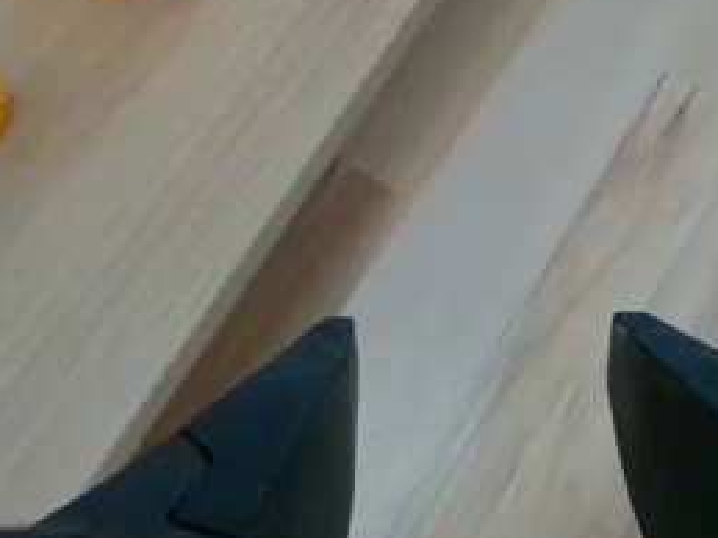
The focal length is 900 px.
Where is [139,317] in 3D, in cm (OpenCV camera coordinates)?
(-5.5, 1.2, 23.0)

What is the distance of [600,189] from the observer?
0.271m

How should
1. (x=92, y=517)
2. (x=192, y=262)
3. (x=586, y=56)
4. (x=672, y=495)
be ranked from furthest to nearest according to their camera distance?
(x=586, y=56)
(x=192, y=262)
(x=672, y=495)
(x=92, y=517)

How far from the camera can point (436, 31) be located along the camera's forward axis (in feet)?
0.967

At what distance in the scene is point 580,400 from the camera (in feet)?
0.834

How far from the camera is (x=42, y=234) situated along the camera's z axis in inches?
9.45

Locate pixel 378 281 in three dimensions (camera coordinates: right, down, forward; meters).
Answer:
(0.006, 0.003, 0.272)

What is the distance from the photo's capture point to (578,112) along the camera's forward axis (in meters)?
0.280

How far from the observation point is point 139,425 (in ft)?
0.743

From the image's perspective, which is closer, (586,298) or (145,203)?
(145,203)

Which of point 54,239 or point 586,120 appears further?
point 586,120

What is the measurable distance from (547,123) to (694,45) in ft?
0.181

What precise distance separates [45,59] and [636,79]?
180mm

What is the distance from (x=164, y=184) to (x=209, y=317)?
38 mm

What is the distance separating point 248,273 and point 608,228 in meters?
0.109

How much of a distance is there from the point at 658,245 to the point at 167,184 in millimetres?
143

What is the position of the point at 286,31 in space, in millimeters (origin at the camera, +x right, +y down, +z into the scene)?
(-20, -67, 249)

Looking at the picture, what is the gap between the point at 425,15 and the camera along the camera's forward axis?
0.830 ft

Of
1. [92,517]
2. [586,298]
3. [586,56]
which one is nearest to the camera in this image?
[92,517]

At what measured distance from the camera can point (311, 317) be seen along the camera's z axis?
0.893 feet

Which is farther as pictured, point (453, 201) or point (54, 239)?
point (453, 201)

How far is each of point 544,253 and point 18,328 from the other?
14.8 cm

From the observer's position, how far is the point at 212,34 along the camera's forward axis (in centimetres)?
25.1
